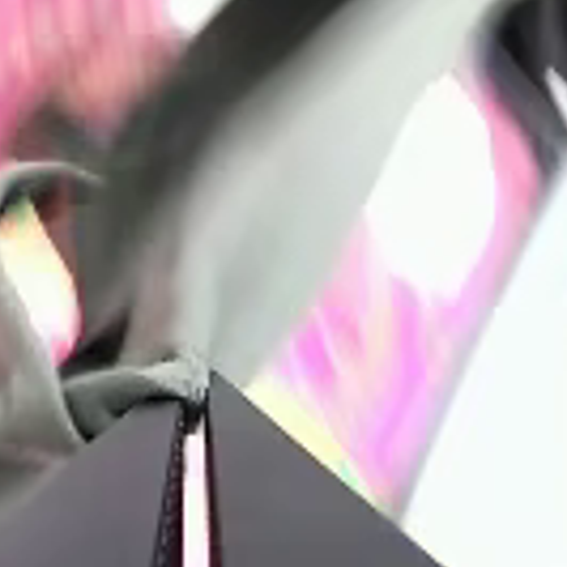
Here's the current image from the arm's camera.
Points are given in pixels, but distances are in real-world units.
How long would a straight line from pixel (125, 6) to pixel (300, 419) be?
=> Around 37.8 cm, point to point.
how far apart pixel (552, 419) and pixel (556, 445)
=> It's about 2.6 cm.
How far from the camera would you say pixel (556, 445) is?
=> That's 93.3 cm.
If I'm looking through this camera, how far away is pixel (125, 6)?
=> The depth is 86.1 cm.
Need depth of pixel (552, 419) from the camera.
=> 94.8 cm or so.
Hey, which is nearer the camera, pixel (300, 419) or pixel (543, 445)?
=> Going with pixel (300, 419).
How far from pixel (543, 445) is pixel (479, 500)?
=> It comes to 10.7 cm.
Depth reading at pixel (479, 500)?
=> Somewhere near 84.9 cm.
